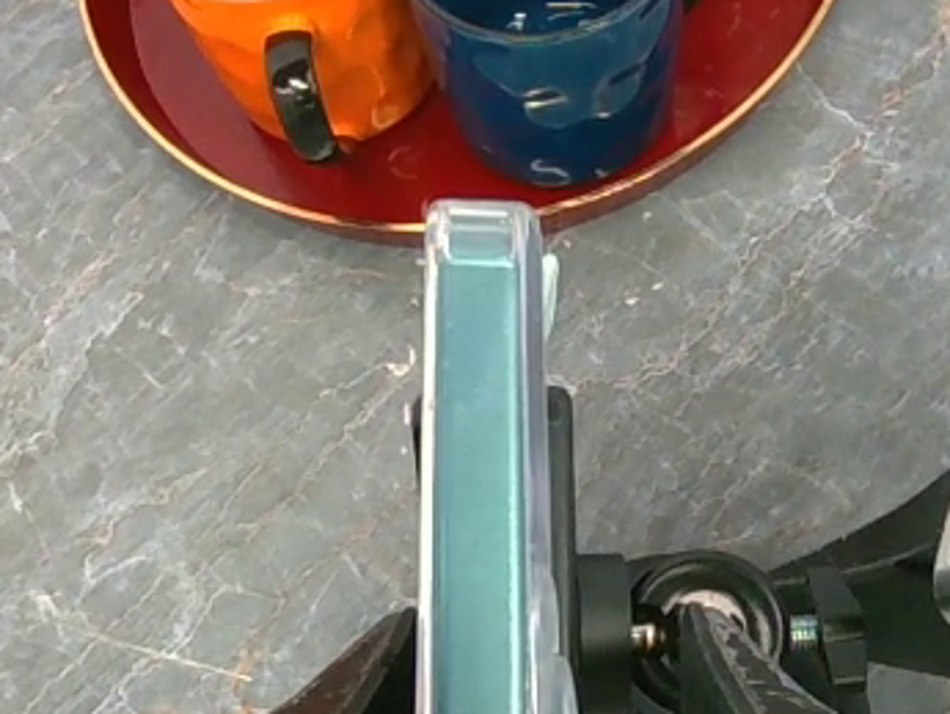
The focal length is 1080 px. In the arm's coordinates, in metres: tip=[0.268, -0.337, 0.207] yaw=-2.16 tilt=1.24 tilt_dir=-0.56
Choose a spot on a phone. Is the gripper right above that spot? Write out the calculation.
Phone: at (486, 527)
Going straight down, the gripper lands at: (551, 637)
Error right in the image: about -0.001 m
Error up in the image: about -0.004 m
Image right, in the arm's axes = (cos(yaw), sin(yaw)) = (cos(-2.16), sin(-2.16)) = (-0.556, -0.831)
Image up, in the arm's axes = (-sin(yaw), cos(yaw)) = (0.831, -0.556)
Move = error right * image right + error up * image up = -0.001 * (-0.556, -0.831) + (-0.004) * (0.831, -0.556) = (-0.003, 0.003) m
Target = tip + move = (0.268, -0.337) + (-0.003, 0.003) = (0.265, -0.334) m
Distance to move = sqrt((-0.003)^2 + 0.003^2) = 0.004 m
Lined up (within 0.02 m)? 0.004 < 0.02, so yes
